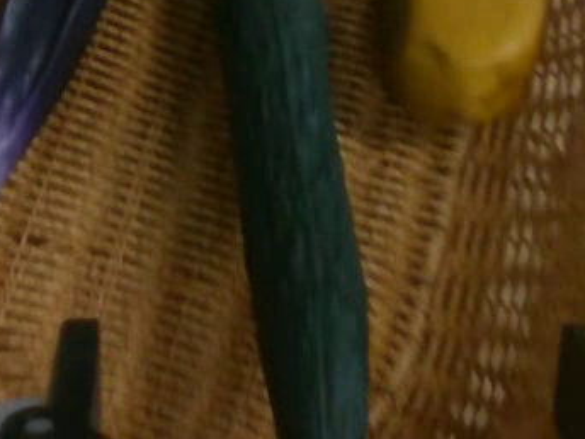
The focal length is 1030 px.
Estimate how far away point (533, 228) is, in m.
0.348
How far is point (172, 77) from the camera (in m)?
0.392
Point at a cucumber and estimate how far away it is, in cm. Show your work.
Location: (305, 267)
Edges: (233, 141), (334, 127)
Apparent span = √((334 - 233)² + (141 - 127)²) = 102 px
Physical span ≈ 3.2 cm
Depth = focal length × physical span / apparent span = 1030 × 3.2 / 102 = 32.3 cm
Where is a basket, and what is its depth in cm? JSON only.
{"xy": [509, 230], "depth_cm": 35.6}
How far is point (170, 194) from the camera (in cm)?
37.8
